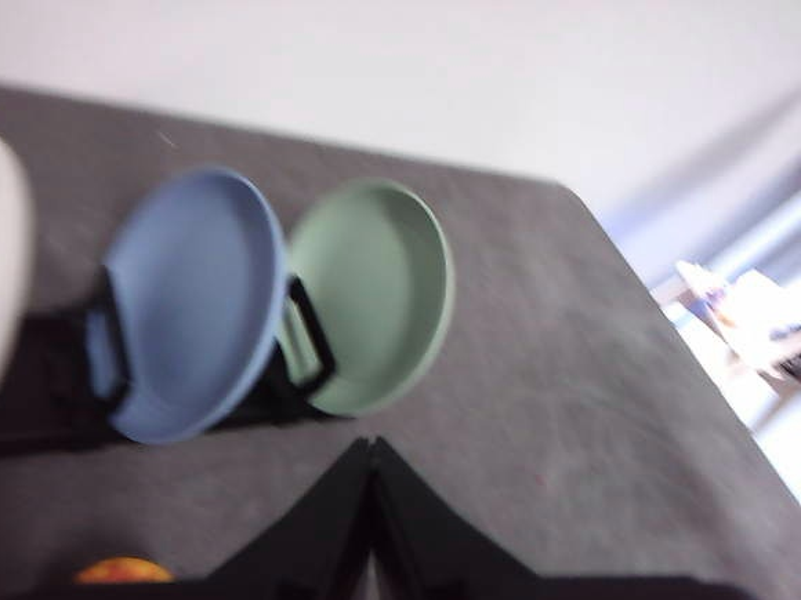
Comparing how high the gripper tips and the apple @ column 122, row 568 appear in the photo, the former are higher.
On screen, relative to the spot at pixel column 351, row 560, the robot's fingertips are higher.
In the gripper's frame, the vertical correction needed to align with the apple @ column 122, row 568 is 19.1 cm down.
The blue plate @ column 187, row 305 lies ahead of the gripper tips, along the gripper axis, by 34.1 cm.
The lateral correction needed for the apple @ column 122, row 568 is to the left.
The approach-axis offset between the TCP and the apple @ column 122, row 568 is 19.4 cm.
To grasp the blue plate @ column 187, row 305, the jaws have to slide left.
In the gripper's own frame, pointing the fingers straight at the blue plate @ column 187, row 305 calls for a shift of 13.7 cm to the left and 7.5 cm down.
